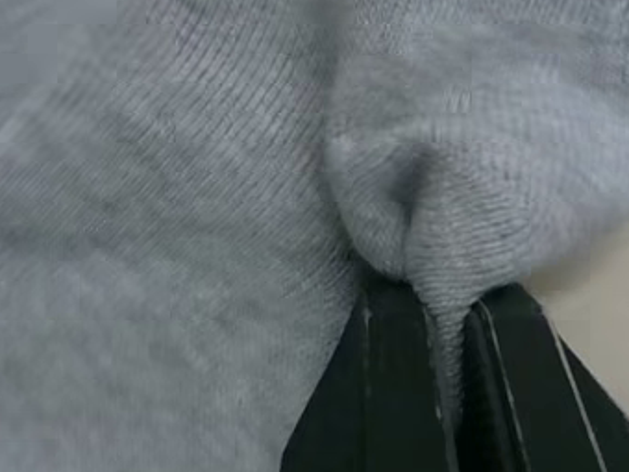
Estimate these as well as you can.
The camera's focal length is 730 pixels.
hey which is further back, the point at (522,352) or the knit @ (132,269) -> the knit @ (132,269)
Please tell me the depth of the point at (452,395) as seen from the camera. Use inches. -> 2.9 in
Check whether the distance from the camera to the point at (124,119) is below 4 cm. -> no
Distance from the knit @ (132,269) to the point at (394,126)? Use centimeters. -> 3.6 cm
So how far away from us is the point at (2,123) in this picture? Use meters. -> 0.094 m
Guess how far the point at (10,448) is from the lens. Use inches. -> 3.3 in
